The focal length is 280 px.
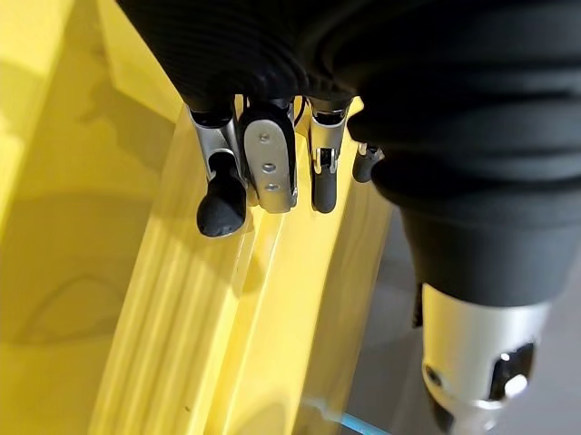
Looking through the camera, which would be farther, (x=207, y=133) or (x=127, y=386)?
(x=127, y=386)

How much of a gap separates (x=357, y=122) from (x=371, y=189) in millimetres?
202

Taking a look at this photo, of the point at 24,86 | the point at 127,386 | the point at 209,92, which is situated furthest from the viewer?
the point at 24,86

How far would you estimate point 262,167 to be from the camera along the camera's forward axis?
0.11 meters

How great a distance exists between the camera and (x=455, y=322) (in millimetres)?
63

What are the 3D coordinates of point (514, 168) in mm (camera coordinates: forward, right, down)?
(46, 35, -11)

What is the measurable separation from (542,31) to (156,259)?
14.8 centimetres

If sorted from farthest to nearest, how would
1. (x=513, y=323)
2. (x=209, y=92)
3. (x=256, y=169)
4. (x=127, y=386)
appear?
(x=127, y=386)
(x=256, y=169)
(x=209, y=92)
(x=513, y=323)

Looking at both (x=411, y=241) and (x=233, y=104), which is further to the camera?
(x=233, y=104)

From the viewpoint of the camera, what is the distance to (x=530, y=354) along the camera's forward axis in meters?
0.06

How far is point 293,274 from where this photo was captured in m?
0.18

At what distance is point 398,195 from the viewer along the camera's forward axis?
2.31 inches

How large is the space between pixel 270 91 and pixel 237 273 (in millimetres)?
76

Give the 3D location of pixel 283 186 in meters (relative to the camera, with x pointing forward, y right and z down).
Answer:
(0.118, -0.005, -0.020)

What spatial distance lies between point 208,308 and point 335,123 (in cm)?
9.8

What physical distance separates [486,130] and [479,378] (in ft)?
0.18

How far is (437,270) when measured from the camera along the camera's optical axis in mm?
61

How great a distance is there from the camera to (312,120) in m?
0.12

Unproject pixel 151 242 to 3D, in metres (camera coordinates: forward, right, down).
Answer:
(0.141, -0.072, 0.004)

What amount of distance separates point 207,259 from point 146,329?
0.05 meters

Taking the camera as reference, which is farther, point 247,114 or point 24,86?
point 24,86

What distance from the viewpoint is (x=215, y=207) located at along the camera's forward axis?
10.4cm

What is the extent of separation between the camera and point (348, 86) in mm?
61
